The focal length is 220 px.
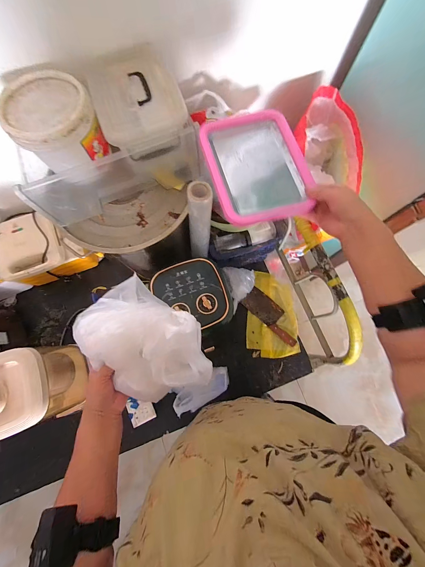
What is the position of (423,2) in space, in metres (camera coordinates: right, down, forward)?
(0.528, -0.702, 0.556)

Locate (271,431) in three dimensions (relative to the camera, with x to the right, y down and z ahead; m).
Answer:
(0.074, 0.184, 0.277)

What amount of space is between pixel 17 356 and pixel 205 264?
546mm

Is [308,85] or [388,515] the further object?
[308,85]

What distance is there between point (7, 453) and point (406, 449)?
1318 millimetres

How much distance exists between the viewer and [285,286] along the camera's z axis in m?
1.003

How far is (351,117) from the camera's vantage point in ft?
2.351

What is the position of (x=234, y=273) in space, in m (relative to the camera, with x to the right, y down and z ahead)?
(0.086, -0.040, 0.878)

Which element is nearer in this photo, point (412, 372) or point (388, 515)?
point (388, 515)

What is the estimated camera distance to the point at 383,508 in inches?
6.62

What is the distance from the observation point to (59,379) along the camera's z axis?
28.45 inches

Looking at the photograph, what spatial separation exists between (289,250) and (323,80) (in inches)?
24.38

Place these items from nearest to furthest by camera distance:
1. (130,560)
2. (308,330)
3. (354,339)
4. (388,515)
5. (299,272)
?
1. (388,515)
2. (130,560)
3. (354,339)
4. (308,330)
5. (299,272)

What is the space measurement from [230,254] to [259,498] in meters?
0.721

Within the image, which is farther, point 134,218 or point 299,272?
point 299,272

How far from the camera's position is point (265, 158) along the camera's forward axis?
1.400 feet

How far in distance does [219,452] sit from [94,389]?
0.733 feet

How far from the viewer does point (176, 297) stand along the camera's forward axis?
662mm

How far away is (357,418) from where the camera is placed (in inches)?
49.83

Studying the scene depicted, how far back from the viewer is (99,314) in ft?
1.120

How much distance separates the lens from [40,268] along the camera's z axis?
0.827m

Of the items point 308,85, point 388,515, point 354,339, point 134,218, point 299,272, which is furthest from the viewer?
point 299,272

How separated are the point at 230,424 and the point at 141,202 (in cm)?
56.6
